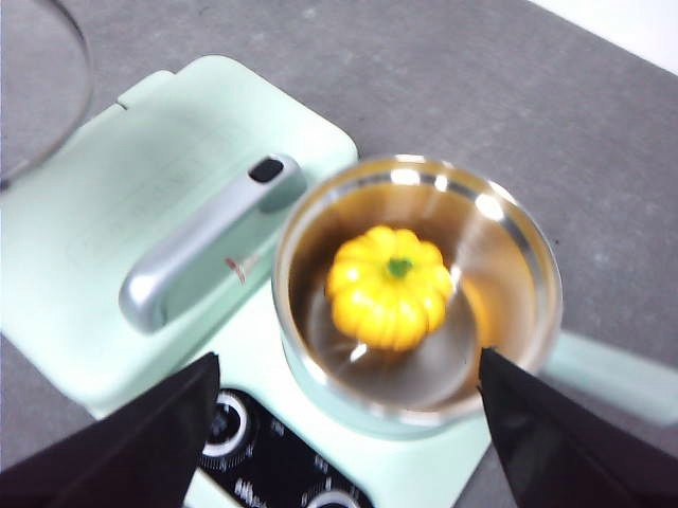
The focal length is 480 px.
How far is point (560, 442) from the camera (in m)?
0.082
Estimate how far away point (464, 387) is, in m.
0.293
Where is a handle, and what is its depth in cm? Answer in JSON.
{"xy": [201, 248], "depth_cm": 27.5}
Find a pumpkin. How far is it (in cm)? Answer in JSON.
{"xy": [389, 286], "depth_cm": 29.2}
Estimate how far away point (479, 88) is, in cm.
52.9
